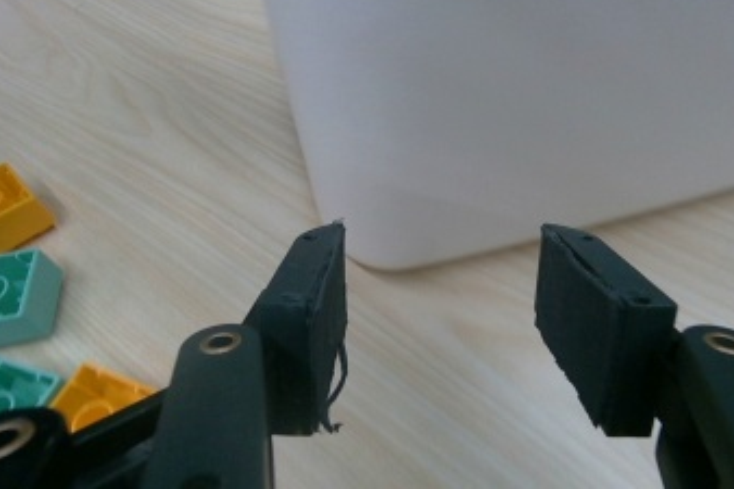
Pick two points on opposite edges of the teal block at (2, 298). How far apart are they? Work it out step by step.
Physical span ≈ 3.7 cm
Edge pixels: (2, 255), (2, 346)
Apparent span = 346 - 255 = 91 px
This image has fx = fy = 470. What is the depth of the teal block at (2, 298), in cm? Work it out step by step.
Depth = focal length · physical span / apparent span = 470 · 3.7 / 91 = 19.1 cm
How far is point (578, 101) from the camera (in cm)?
16.4
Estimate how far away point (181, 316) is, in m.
0.20
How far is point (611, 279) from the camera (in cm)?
7.7
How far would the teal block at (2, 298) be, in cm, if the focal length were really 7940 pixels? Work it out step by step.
Depth = focal length · physical span / apparent span = 7940 · 3.7 / 91 = 322.8 cm
